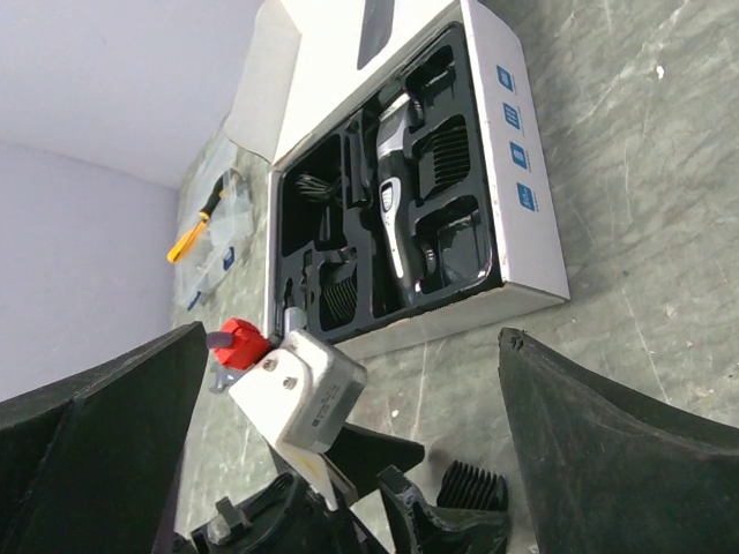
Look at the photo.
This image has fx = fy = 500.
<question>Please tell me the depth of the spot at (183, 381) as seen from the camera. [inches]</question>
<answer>About 5.3 inches</answer>
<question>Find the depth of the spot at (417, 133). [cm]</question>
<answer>About 35.9 centimeters</answer>
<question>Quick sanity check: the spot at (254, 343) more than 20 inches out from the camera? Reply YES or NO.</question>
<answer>NO</answer>
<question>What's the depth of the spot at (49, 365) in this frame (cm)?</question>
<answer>About 79.8 centimeters</answer>
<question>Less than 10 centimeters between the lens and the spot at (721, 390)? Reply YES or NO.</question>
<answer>NO</answer>
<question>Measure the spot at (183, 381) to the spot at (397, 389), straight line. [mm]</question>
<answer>About 287 millimeters</answer>
